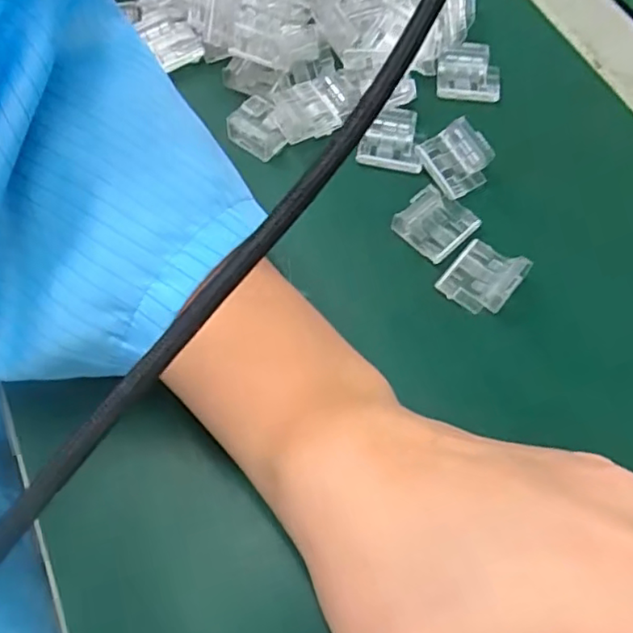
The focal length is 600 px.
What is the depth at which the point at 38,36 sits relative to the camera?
0.547 feet

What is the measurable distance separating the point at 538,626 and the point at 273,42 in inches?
9.78

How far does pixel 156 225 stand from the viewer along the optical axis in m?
0.173

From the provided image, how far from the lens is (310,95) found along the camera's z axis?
27.2 cm

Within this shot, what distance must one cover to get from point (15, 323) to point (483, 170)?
0.640 feet

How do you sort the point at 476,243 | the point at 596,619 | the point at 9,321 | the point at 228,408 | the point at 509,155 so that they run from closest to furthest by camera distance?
the point at 596,619, the point at 228,408, the point at 9,321, the point at 476,243, the point at 509,155

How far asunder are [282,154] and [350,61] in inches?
2.12

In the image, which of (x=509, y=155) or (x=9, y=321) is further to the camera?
(x=509, y=155)

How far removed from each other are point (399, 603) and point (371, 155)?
18.8 cm

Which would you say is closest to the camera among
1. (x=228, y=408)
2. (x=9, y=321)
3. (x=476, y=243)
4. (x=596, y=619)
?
(x=596, y=619)

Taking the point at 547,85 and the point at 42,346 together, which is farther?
the point at 547,85

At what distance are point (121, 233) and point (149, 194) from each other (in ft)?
0.048

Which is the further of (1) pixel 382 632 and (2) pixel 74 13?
(2) pixel 74 13

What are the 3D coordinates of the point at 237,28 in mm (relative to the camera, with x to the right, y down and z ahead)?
(-36, -131, 272)

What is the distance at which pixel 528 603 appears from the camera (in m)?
0.119

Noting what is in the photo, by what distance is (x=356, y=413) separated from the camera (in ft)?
0.531

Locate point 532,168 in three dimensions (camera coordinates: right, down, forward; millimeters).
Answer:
(98, -67, 272)

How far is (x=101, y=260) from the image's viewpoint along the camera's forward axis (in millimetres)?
173

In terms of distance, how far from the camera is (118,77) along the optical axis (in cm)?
19.8

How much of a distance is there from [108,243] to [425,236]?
0.420 feet

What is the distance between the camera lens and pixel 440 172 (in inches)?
10.07

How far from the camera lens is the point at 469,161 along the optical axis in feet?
0.850

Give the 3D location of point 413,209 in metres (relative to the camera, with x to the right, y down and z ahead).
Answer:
(0.039, -0.043, 0.242)
